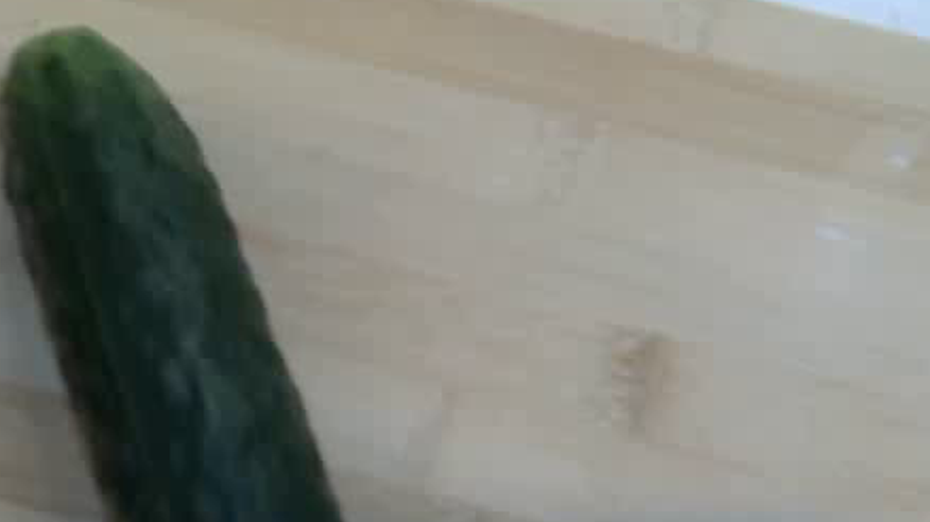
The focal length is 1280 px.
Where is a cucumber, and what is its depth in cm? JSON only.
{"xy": [207, 463], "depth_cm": 22.1}
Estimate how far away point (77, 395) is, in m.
0.24
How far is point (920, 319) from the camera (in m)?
0.28
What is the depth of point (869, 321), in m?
0.28
